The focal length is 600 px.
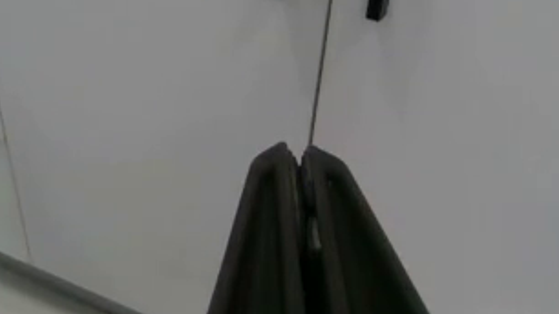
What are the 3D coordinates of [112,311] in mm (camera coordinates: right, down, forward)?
(-254, 237, 892)

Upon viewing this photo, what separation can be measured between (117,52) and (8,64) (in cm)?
15.7

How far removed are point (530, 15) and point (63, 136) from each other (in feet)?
1.639

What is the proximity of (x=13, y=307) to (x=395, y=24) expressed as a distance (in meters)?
0.737

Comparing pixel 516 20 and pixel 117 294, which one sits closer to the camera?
pixel 516 20

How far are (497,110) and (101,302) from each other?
0.673 meters

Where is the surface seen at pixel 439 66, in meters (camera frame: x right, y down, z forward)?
(0.120, -0.067, 0.453)

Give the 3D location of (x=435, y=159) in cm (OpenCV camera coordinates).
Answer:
(12.8, 0.3, 49.3)

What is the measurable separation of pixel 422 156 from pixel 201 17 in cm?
22.9

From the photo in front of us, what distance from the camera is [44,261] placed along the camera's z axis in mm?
819

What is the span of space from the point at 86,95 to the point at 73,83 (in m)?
0.019

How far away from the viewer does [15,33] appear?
63.0cm

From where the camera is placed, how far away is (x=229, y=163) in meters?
0.606

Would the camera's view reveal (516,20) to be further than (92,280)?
No

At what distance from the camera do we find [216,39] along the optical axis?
1.777 feet

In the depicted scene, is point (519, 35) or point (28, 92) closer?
point (519, 35)

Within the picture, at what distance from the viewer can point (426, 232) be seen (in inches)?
20.89

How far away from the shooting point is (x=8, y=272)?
94.2 cm

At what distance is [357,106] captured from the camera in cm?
49.8

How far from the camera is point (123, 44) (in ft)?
1.913

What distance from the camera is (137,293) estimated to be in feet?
2.525
